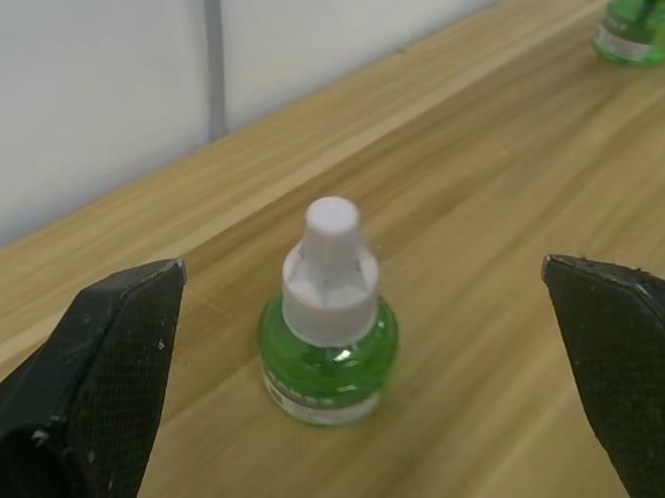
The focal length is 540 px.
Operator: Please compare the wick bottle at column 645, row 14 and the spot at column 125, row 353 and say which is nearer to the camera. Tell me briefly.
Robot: The spot at column 125, row 353 sits closer.
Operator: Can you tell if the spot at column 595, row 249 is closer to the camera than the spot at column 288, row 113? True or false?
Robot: True.
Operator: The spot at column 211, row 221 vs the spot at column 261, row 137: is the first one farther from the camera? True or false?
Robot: False.
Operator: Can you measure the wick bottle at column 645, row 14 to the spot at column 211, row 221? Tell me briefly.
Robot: Close to 27.7 cm.
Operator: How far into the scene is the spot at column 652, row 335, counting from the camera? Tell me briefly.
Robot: About 7.2 cm.
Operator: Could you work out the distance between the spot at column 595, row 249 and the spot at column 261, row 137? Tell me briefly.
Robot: Around 16.1 cm, point to point.
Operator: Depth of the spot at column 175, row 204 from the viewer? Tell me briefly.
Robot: Maybe 23.6 cm.
